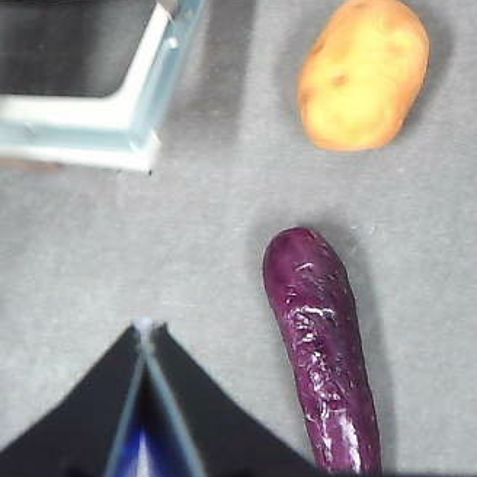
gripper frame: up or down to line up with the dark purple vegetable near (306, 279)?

Move the gripper down.

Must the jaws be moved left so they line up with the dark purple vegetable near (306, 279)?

No.

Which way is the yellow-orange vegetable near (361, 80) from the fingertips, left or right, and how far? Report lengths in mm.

My estimate is 112 mm to the right.

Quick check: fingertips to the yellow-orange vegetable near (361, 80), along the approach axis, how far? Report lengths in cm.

23.4 cm from the fingertips.

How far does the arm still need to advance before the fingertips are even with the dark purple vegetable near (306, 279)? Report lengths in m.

Still 0.192 m.

